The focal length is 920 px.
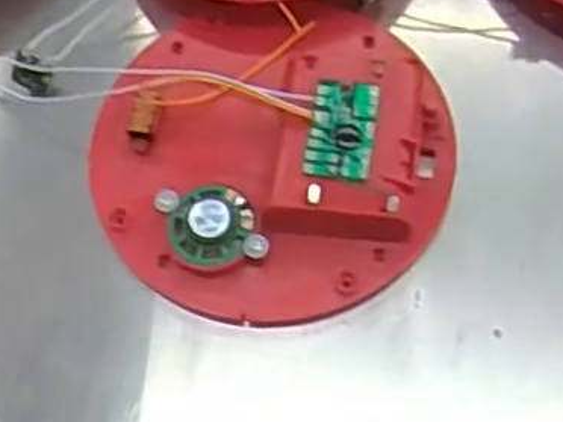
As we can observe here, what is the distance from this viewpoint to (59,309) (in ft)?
1.809

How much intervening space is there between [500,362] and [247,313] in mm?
82

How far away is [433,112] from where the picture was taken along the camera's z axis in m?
0.311

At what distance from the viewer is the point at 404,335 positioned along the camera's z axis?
293 millimetres

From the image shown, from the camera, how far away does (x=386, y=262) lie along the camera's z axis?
29.8cm

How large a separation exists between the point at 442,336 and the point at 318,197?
6.0cm

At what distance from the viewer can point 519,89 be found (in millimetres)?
332

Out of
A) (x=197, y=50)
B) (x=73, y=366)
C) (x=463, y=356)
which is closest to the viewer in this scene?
(x=463, y=356)

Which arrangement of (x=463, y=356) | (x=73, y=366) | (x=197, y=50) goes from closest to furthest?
(x=463, y=356)
(x=197, y=50)
(x=73, y=366)

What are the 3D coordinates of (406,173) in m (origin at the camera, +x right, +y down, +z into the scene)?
(0.040, -0.012, 0.294)

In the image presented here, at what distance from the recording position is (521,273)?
0.974 feet

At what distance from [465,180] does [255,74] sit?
0.084 meters

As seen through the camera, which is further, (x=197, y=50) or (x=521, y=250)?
(x=197, y=50)

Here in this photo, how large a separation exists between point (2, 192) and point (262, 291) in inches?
11.28

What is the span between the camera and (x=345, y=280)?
293mm

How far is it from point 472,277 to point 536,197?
0.037 metres

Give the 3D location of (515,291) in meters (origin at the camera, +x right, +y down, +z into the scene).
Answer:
(0.076, 0.026, 0.294)

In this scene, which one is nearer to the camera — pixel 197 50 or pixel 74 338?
pixel 197 50

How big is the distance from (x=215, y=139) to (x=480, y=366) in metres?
0.119

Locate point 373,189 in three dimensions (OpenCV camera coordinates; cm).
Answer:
(2.9, -0.7, 29.1)

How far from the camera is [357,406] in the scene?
0.955 feet

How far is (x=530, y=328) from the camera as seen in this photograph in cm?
28.8

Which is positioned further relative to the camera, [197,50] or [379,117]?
[197,50]
